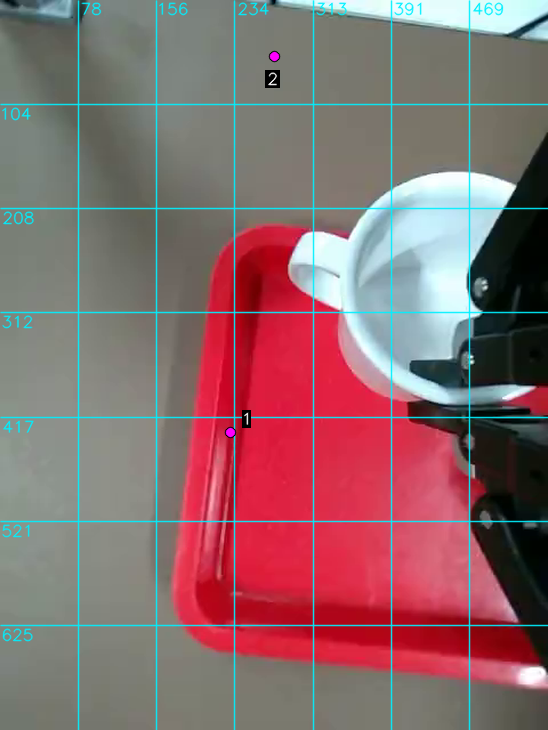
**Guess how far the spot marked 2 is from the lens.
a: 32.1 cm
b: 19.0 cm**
a

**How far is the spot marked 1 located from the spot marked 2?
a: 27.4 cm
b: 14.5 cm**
a

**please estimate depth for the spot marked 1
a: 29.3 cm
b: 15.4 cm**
a

